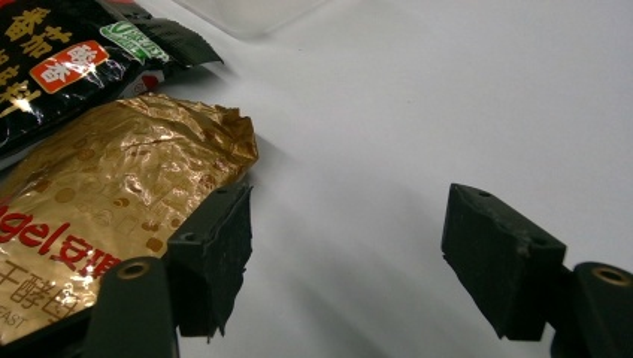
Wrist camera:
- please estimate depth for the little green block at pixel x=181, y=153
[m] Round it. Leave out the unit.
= no little green block in this image
- Point to a gold foil packet.
= x=112, y=202
- Length of the straight line joining pixel x=629, y=134 and pixel x=366, y=109? [m] Round it. Leave out the unit.
= 0.13
